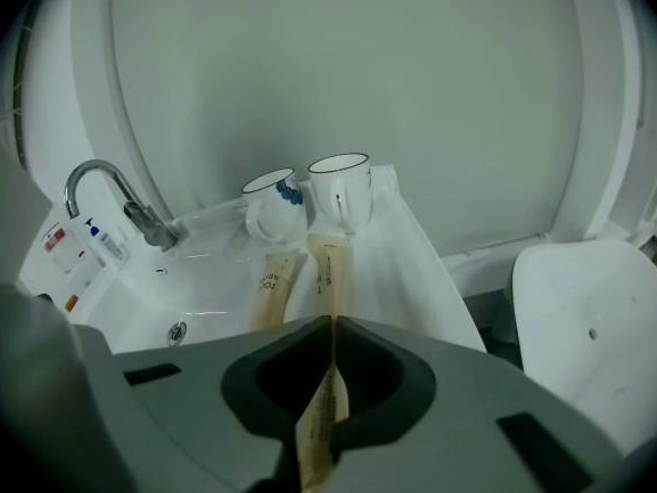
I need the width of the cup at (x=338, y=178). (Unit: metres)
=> roughly 0.069 m
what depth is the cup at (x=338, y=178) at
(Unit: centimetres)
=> Roughly 18.3 cm.
